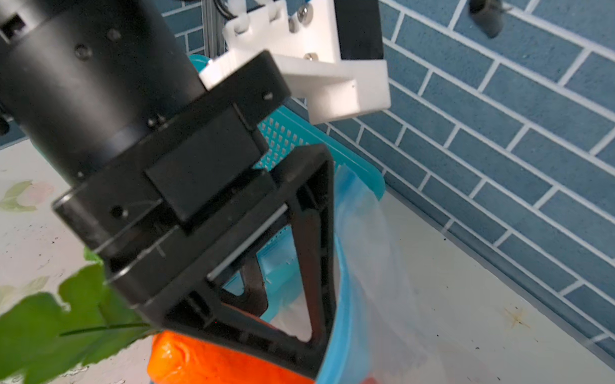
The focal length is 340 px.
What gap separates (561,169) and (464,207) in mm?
126

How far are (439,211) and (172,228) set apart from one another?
0.518m

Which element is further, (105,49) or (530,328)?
(530,328)

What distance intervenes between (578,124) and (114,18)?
0.443m

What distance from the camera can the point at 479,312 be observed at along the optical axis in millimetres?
448

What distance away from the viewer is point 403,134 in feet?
1.740

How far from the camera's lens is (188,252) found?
86 mm

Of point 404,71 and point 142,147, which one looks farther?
point 404,71

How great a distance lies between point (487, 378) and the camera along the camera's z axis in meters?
0.397

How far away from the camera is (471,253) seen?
1.672 ft

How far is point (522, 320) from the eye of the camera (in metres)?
0.454

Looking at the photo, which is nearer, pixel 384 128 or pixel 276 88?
pixel 276 88

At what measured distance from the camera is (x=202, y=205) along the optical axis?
3.42 inches

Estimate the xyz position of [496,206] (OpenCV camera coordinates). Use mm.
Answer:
(247, 20, 483)

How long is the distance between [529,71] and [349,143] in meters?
0.271

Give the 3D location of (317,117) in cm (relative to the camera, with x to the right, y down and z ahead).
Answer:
(0.4, -3.1, 16.2)

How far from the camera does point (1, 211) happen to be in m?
0.405

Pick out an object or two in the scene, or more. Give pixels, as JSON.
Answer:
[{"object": "orange carrot", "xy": [213, 373]}, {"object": "light blue zipper", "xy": [344, 336]}]
